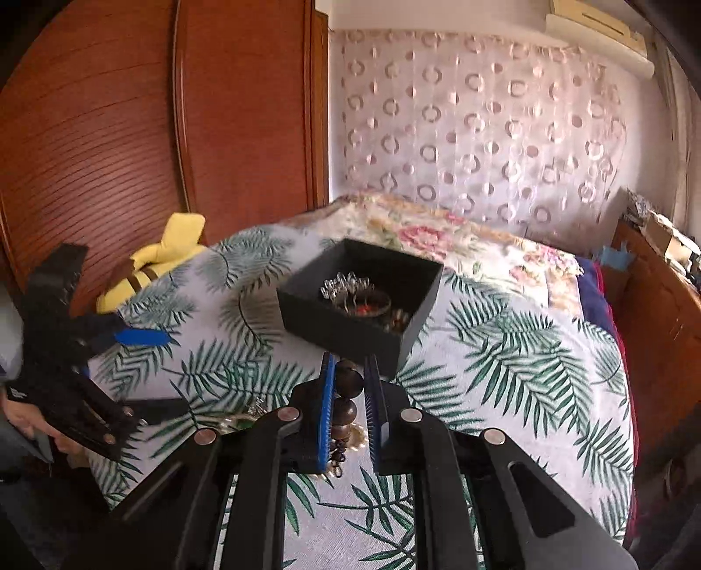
**Question:** Estimate the distance between the camera and the floral bedspread at pixel (438, 237). Tell me briefly.
**Answer:** Looks like 1.144 m.

**Question:** Give me the depth of the yellow plush toy at pixel (167, 250). Tell me briefly.
**Answer:** It's 0.567 m away.

**Question:** Pixel (382, 258) and the yellow plush toy at pixel (167, 250): distance? Tell me briefly.
**Answer:** 0.568 m or so.

**Question:** For this image, determine the depth of pixel (423, 173). Tell me briefly.
**Answer:** Around 1.899 m.

**Question:** camera to pixel (382, 258) distance pls
Tell me briefly.
**Answer:** Around 0.312 m.

**Question:** distance from camera to pixel (305, 252)? Tell me briefly.
**Answer:** Estimated at 0.423 m.

**Question:** What's the depth of pixel (356, 175) in this frame? Tell me briefly.
**Answer:** It's about 2.185 m away.

**Question:** Is the distance from the camera to pixel (287, 385) smaller than the distance from the camera to pixel (263, 230)? (Y/N)
**Answer:** Y

